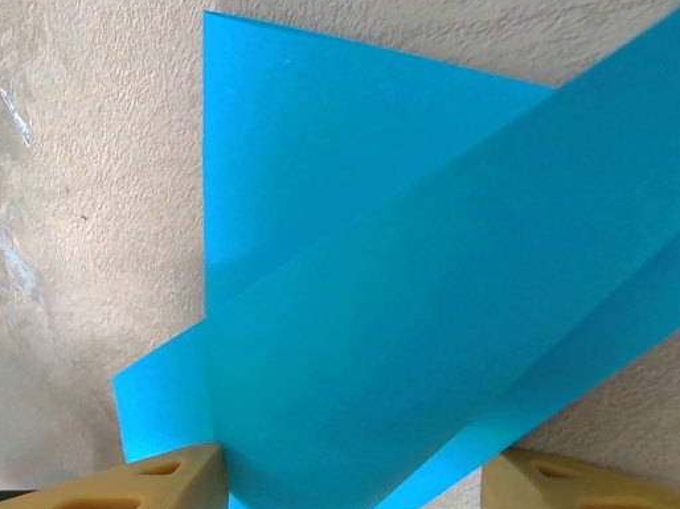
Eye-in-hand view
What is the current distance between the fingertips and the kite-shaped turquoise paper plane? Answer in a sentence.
The fingertips are 1.8 inches from the kite-shaped turquoise paper plane.
